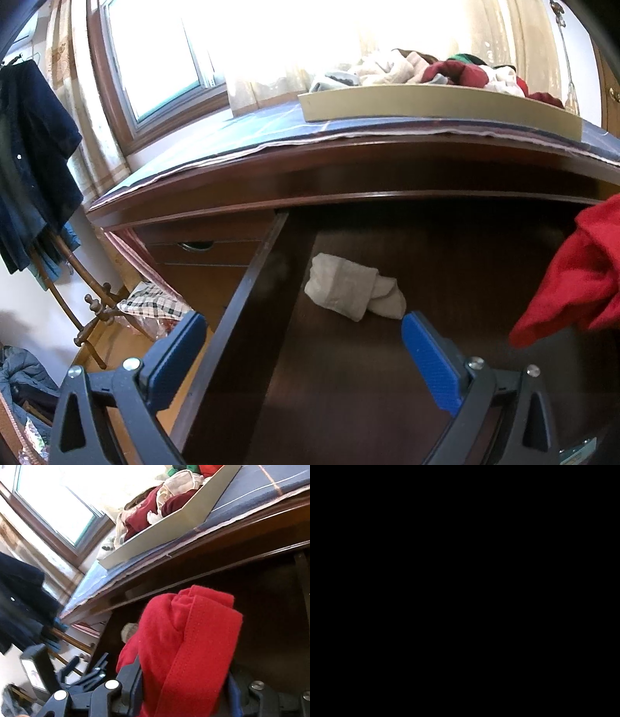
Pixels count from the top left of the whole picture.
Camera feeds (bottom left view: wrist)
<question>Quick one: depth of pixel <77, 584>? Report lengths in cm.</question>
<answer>Roughly 151.7 cm</answer>
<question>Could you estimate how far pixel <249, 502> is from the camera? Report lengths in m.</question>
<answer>Roughly 0.143 m</answer>
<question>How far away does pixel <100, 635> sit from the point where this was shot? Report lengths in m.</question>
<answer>Roughly 0.407 m</answer>
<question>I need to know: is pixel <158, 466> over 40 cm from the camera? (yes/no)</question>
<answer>Yes</answer>
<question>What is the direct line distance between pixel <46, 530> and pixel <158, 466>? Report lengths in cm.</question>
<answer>Roughly 124.8 cm</answer>
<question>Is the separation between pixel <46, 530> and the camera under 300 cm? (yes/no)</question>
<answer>Yes</answer>
